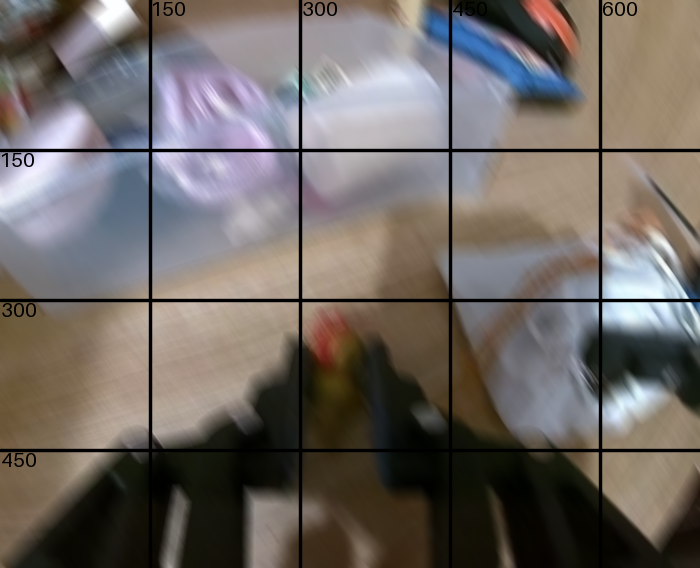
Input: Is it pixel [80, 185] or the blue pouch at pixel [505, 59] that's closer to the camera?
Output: Pixel [80, 185]
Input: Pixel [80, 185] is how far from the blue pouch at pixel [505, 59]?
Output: ~13.2 inches
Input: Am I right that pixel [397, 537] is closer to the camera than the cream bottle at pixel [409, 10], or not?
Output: Yes
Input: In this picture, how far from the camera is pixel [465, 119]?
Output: ~6.0 inches
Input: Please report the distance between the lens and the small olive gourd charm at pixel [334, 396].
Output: ~4.5 inches
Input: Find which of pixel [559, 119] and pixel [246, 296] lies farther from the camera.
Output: Pixel [559, 119]
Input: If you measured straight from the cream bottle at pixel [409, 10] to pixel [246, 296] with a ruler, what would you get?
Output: ~13.9 inches
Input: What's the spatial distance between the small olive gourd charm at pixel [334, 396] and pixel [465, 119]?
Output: ~5.4 inches
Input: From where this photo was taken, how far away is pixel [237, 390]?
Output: ~5.0 inches
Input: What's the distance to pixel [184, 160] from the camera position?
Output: ~4.5 inches
